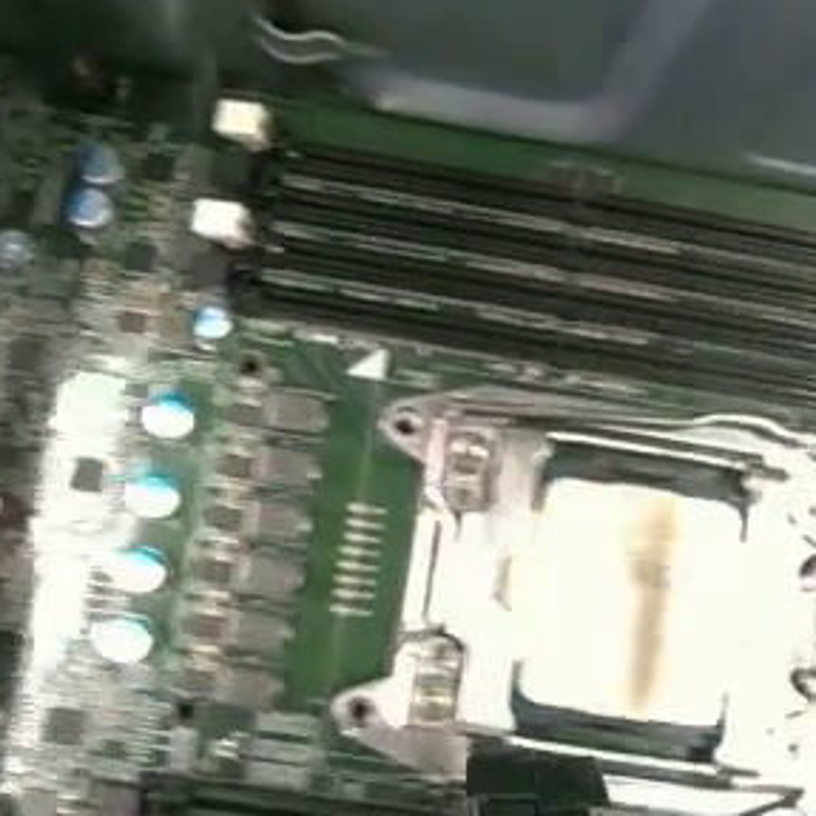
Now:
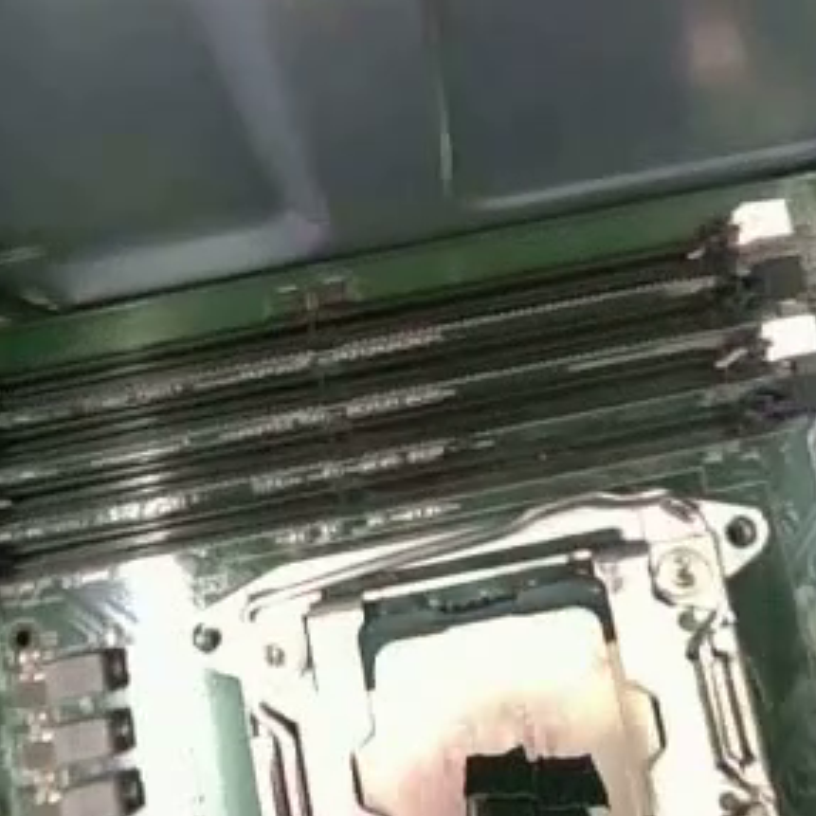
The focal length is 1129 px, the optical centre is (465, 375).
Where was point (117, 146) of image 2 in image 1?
out of view
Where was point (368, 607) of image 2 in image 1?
[552, 443]
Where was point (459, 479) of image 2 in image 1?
[653, 369]
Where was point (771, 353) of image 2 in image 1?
out of view
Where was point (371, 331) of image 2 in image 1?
[620, 225]
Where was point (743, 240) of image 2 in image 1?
out of view
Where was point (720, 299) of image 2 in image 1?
out of view
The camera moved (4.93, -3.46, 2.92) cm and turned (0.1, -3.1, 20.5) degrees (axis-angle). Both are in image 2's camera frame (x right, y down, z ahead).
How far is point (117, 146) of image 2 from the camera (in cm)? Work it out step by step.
In image 1: out of view, so can't triangulate
Depth by eye: about 16.2 cm
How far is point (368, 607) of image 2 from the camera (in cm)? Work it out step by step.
In image 1: (552, 443)
Lens distortion: small
With the camera's turn undone = (552, 443) rotated by (-0.1, 3.1, -20.5) degrees = (631, 400)
Shift in x = 631 - 368 = 263 px
Pixels from centre = 631 - 465 = 166 px
Depth = (focal length * move right - pixels from centre * move ahead) / shift = (1129 * 4.93 - 166 * 2.92) / 263 = (5565.97 - 484.72) / 263 = 5081.25 / 263 = 19.3 cm
